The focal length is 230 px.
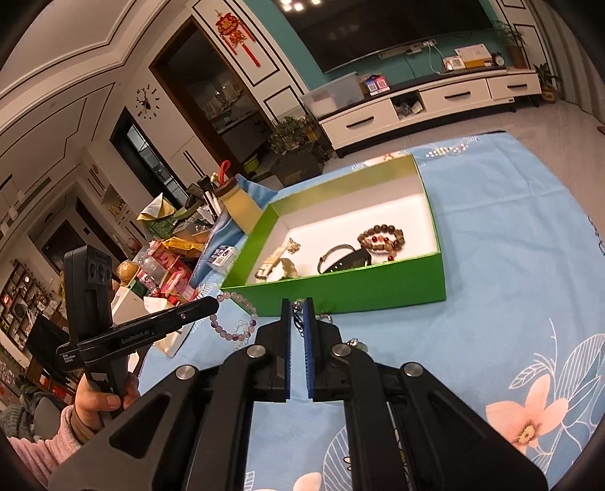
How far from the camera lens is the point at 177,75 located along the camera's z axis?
6.842 feet

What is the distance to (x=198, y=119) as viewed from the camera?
2308 millimetres

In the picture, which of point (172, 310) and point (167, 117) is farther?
point (167, 117)

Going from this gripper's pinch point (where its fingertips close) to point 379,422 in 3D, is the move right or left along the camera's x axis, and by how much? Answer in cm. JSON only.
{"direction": "right", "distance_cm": 2.0}

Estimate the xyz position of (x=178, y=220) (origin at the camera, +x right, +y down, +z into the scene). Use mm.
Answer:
(-405, -85, 707)

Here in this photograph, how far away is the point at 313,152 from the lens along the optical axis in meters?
1.765

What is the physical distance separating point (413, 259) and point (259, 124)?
13.081ft

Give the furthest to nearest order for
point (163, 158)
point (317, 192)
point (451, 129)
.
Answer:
point (163, 158) > point (451, 129) > point (317, 192)

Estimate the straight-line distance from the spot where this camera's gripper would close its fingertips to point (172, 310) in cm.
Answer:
13.4

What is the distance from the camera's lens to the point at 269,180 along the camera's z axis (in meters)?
2.501

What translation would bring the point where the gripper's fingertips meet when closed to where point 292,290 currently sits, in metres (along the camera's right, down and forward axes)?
(-0.008, 0.012, 0.123)

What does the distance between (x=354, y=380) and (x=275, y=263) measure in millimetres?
250

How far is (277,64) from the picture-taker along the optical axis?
63.04 inches

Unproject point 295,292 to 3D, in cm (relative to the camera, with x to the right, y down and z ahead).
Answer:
(-0.4, 5.2, 25.3)

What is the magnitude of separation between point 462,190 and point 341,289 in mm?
253

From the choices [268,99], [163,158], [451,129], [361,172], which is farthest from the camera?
[163,158]

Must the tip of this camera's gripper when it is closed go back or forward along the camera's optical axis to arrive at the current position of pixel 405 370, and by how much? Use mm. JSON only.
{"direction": "back", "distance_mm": 64}

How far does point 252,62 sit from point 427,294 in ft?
7.565

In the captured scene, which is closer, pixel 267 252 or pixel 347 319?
pixel 347 319

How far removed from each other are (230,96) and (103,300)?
4.301 metres

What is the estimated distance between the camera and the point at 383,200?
363mm

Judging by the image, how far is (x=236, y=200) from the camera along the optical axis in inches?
20.56

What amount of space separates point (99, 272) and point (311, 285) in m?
0.226

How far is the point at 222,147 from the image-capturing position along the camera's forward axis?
261.5 cm

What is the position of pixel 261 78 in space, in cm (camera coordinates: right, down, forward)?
(-34.5, -155.1, 172.5)

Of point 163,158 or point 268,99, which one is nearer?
point 268,99

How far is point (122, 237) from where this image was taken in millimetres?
3453
